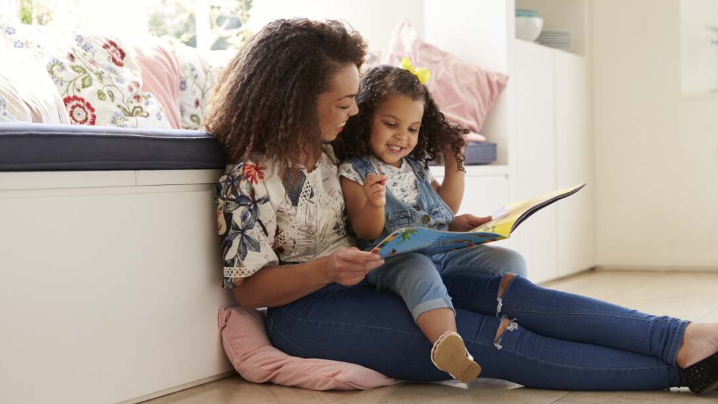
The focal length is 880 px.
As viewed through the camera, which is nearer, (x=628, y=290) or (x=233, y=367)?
(x=233, y=367)

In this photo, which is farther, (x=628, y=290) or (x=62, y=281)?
(x=628, y=290)

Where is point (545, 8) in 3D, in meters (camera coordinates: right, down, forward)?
(0.88, -0.91, 4.14)

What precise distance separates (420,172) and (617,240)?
7.78 ft

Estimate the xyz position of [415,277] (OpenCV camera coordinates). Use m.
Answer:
(0.11, 0.15, 1.71)

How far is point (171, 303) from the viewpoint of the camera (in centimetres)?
174

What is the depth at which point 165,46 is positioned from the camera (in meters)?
2.80

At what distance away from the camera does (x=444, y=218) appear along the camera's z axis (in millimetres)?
1990

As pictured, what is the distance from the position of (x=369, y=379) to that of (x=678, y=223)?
106 inches

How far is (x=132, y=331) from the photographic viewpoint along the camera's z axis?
1651 mm

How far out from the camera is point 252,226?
1.76m

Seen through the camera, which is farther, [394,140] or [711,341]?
[394,140]

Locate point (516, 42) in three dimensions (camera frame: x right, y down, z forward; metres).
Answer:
(0.62, -0.63, 3.48)

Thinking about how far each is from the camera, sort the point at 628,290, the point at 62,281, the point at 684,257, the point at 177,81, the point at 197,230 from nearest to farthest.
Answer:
1. the point at 62,281
2. the point at 197,230
3. the point at 177,81
4. the point at 628,290
5. the point at 684,257

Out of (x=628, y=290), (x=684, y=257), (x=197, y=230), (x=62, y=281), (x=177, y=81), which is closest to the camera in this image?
(x=62, y=281)

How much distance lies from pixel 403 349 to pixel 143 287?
52 centimetres

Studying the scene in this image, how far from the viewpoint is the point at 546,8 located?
4.14 m

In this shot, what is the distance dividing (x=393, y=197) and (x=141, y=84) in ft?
2.96

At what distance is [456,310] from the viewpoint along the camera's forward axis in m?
1.79

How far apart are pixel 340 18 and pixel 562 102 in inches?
41.2

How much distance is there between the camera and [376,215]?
1785 millimetres

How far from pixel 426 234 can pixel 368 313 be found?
252 millimetres

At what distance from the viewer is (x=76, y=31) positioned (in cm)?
236
